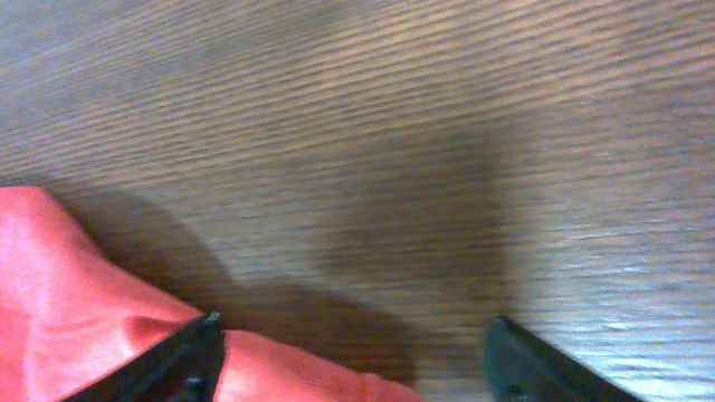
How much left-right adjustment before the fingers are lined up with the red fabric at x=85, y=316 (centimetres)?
Looks like 9.1 cm left.
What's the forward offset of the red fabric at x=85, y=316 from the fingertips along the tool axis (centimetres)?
2.2 cm more.
